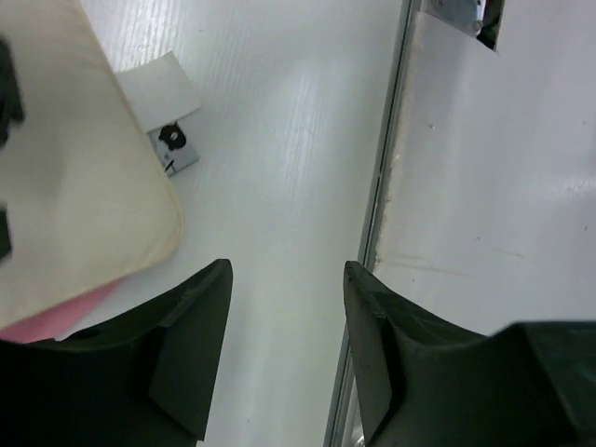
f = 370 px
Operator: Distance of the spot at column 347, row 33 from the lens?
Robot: About 364 millimetres
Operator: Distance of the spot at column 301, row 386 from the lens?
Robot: About 363 millimetres
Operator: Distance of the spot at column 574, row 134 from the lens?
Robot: About 495 millimetres
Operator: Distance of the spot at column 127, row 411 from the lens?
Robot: About 63 millimetres
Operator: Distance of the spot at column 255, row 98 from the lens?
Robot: About 332 millimetres
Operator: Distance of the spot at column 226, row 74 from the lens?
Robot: About 321 millimetres
